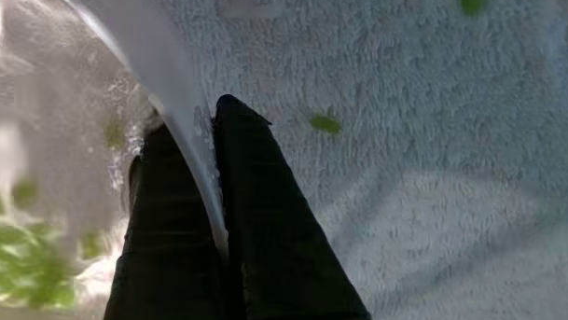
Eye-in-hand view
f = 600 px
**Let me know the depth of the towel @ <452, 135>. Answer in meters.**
0.149m

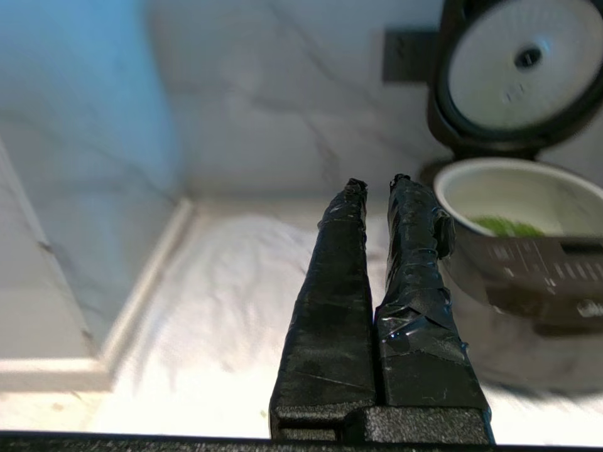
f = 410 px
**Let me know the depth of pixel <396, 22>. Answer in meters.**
0.674m

